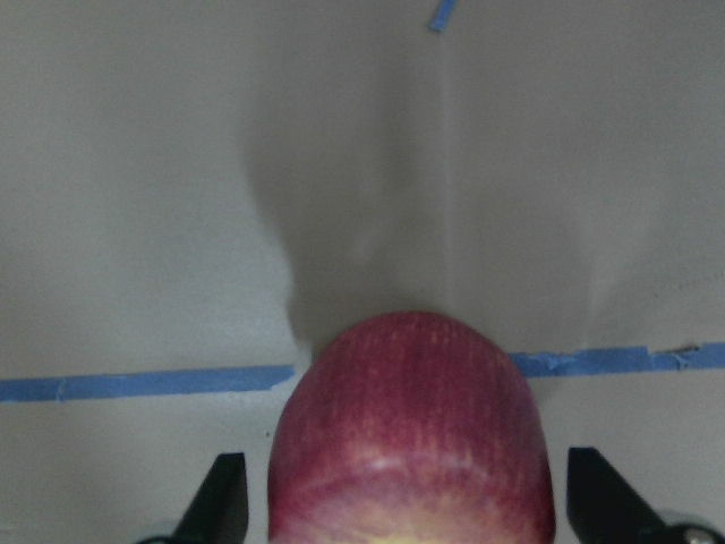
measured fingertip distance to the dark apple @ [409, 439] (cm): 5.4
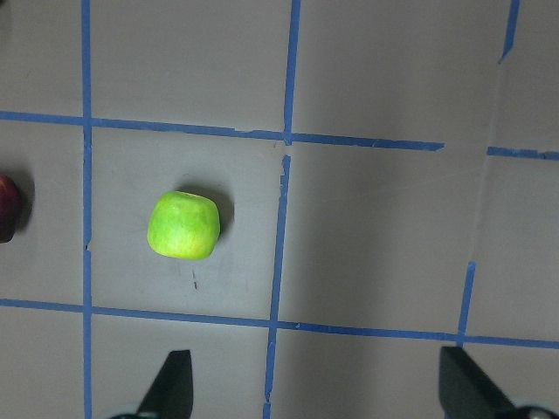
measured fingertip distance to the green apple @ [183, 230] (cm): 29.7
